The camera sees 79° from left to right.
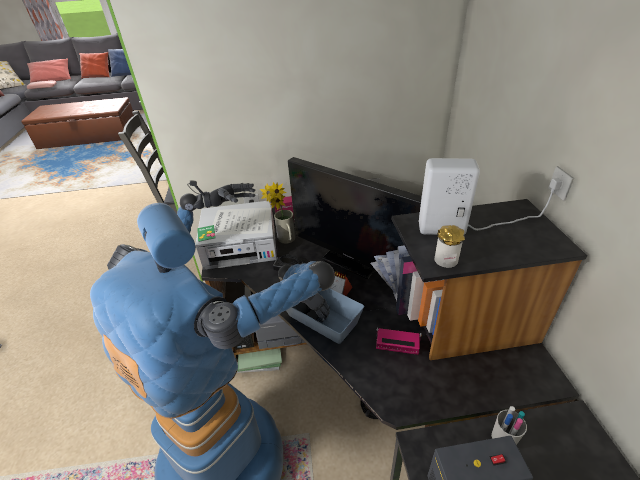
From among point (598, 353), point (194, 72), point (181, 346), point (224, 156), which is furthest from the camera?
point (224, 156)

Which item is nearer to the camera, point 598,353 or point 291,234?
point 598,353

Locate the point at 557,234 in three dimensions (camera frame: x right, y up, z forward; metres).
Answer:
(0.774, 0.018, 1.268)

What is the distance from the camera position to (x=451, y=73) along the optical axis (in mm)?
1876

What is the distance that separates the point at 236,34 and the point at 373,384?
1.50 meters

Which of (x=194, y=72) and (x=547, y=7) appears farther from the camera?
(x=194, y=72)

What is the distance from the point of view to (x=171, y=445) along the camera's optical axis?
1493 mm

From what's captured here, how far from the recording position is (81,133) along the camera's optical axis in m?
4.89

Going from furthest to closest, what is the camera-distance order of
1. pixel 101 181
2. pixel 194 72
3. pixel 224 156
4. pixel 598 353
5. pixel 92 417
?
pixel 101 181, pixel 92 417, pixel 224 156, pixel 194 72, pixel 598 353

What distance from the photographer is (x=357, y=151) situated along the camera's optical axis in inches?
81.01

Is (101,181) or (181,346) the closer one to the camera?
(181,346)

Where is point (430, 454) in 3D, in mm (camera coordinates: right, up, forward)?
(334, -648, 1176)

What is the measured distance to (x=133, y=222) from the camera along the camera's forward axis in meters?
3.56

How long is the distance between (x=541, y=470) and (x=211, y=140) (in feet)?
5.98

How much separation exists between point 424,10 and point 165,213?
1.41m

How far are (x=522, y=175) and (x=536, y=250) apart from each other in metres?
0.39

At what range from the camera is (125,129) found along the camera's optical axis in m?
2.66

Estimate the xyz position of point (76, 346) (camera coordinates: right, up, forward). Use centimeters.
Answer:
(-155.6, -68.0, 248.5)

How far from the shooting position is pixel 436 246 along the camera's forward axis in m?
1.25

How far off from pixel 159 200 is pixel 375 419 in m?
2.12

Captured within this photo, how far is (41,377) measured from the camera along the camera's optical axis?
231.8 cm

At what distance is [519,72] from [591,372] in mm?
1057

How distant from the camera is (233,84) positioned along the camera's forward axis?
176.5 cm
